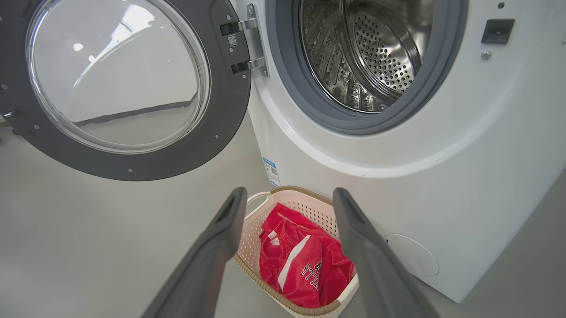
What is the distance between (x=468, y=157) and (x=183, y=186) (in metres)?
0.839

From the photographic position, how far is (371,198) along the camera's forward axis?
15.56 inches

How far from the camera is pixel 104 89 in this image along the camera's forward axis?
35.8 centimetres

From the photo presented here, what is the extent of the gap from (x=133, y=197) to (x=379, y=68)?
0.939m

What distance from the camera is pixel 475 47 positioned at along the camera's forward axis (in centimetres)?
20.5

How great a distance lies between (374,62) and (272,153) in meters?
0.371

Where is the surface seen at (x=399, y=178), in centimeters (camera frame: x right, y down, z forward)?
(17.9, 3.2, 32.9)

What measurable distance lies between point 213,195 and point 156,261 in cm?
25.7

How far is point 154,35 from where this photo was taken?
35.7 cm

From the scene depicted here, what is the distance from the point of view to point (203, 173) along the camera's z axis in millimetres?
870

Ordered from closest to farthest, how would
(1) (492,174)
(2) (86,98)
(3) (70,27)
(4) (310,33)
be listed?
(1) (492,174) → (3) (70,27) → (2) (86,98) → (4) (310,33)

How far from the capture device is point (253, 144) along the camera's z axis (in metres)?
0.992

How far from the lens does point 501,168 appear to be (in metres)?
0.223

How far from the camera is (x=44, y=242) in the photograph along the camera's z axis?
660 millimetres

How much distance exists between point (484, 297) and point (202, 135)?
63.7 centimetres

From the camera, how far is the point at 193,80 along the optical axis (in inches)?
16.46

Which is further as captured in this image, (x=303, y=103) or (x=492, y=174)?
(x=303, y=103)

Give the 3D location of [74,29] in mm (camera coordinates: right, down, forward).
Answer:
(-312, -191, 307)

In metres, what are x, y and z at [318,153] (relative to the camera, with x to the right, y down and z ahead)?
(0.077, -0.007, 0.469)

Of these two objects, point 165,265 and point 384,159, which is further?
point 165,265

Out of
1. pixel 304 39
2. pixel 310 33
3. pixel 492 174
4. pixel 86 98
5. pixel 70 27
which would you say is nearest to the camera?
pixel 492 174

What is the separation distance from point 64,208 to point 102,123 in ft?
2.300
